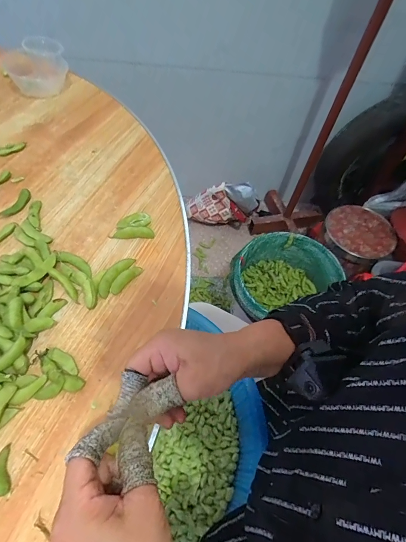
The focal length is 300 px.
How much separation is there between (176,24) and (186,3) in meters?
0.192

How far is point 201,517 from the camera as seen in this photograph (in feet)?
1.329

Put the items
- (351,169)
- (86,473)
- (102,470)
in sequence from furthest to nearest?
(351,169), (102,470), (86,473)

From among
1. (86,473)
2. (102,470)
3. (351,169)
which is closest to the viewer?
(86,473)

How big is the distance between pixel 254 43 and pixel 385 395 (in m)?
0.982

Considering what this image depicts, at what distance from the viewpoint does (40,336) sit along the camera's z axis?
311 mm

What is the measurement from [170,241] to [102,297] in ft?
0.373

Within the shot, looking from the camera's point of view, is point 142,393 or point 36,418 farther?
point 36,418

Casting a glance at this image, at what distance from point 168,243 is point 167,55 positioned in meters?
1.192

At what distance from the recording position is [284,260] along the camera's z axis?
1024 mm

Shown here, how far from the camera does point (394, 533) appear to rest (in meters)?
0.154

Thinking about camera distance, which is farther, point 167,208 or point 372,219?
point 372,219

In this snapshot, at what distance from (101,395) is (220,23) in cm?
101.2

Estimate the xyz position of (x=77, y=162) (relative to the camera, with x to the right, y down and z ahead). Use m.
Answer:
(-0.197, -0.169, 0.467)

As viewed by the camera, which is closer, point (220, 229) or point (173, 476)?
point (173, 476)

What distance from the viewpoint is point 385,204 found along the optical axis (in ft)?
3.808

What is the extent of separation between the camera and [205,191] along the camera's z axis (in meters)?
1.319

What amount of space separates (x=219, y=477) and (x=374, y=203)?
1.141m

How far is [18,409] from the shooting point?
273 millimetres

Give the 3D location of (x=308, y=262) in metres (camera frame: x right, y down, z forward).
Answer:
(0.342, -0.026, 0.972)

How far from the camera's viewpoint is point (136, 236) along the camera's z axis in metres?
0.392

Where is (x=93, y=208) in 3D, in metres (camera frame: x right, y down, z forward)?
(-0.153, -0.086, 0.417)

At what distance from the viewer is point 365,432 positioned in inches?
8.30
